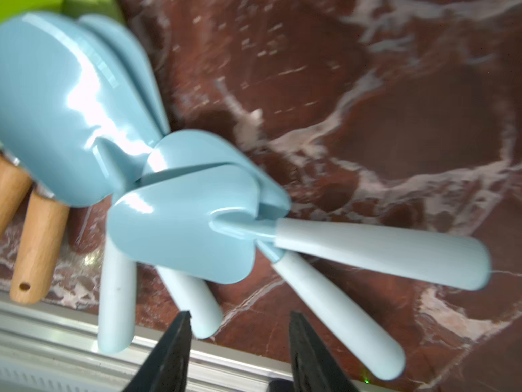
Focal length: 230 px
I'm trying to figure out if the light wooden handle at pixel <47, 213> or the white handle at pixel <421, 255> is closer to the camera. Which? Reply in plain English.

I'd say the white handle.

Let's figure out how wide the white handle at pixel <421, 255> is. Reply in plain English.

Best guess: 23 mm.

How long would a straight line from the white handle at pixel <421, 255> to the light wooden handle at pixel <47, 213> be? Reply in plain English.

Roughly 225 mm.

